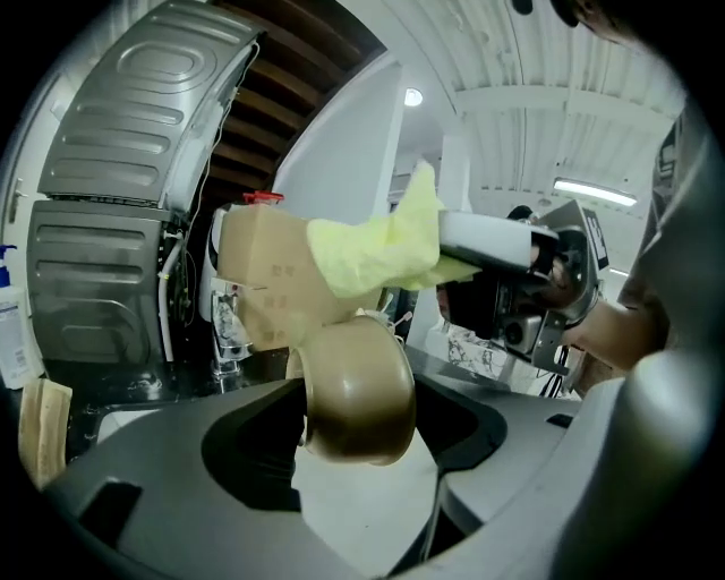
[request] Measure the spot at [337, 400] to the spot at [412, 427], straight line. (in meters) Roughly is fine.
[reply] 0.04m
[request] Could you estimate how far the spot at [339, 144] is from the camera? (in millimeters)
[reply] Looks like 1045mm.
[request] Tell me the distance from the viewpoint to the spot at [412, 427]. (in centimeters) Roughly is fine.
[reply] It's about 7cm away.
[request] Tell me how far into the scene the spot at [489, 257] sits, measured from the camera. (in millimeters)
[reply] About 89mm.
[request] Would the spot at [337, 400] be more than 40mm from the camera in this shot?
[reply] Yes.
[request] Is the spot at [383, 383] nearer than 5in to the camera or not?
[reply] Yes.
